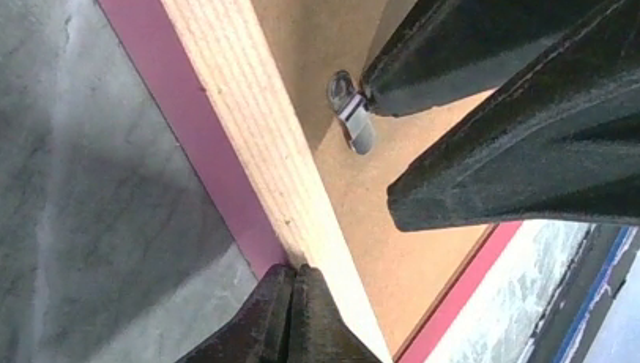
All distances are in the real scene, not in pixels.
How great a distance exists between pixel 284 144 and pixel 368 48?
1.42 inches

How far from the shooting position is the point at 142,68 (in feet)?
0.398

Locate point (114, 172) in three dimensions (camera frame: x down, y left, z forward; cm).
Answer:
(-0.2, 3.8, 12.7)

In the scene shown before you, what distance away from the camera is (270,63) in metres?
0.122

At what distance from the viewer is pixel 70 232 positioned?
12.4cm

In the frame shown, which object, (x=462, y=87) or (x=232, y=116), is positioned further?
(x=462, y=87)

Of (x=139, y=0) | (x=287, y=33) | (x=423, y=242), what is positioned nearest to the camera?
(x=139, y=0)

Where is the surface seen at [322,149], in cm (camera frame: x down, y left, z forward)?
(-0.7, -0.1, 15.1)

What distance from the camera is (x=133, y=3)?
10.9cm

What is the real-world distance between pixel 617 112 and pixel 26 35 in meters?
0.093

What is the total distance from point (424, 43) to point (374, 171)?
0.136 feet

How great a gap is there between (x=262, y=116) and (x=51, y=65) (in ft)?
0.120

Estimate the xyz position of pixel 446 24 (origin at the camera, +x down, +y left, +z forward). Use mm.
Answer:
(-31, -25, 133)

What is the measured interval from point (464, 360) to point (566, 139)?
208mm

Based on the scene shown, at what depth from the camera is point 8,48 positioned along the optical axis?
105 mm

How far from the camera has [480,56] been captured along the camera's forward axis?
14.2 centimetres

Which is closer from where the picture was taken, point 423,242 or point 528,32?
point 528,32

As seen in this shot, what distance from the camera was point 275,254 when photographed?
0.147m

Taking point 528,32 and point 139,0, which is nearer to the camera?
point 139,0

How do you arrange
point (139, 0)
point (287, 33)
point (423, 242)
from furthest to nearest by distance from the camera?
point (423, 242), point (287, 33), point (139, 0)

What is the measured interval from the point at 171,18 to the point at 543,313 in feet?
1.024

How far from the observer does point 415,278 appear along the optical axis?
0.200 m

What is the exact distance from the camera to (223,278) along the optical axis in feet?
0.523
